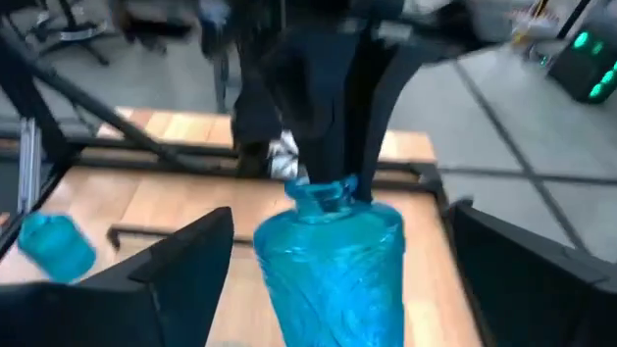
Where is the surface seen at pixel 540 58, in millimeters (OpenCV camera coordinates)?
(2259, -1119, 3052)

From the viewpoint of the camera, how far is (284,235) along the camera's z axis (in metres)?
0.129

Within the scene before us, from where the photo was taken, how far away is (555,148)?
7.183 ft

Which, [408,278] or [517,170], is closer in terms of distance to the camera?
[408,278]

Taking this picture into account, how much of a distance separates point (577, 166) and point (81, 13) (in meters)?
3.734

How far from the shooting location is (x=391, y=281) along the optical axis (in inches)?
5.13

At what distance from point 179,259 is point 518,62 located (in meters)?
3.832

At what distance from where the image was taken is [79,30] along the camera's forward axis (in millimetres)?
2250

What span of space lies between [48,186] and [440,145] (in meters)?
2.041

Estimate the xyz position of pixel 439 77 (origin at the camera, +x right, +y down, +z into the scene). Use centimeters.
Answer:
(113.9, -82.9, 273.7)

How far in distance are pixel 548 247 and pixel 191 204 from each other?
56.3 cm

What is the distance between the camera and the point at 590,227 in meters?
1.721

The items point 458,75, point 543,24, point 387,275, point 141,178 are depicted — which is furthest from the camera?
point 543,24

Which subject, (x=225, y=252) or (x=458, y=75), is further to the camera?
(x=458, y=75)

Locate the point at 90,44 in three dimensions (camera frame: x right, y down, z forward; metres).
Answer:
(-1.599, -0.947, 2.291)

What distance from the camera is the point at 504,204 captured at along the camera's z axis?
178.3cm

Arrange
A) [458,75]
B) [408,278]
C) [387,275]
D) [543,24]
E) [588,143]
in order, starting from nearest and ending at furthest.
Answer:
[387,275], [408,278], [588,143], [458,75], [543,24]

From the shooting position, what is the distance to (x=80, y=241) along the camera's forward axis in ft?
1.451

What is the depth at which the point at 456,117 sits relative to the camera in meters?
2.342

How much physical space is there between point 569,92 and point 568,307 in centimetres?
355.0

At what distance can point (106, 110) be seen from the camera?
508 mm

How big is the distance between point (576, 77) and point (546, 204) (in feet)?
5.241
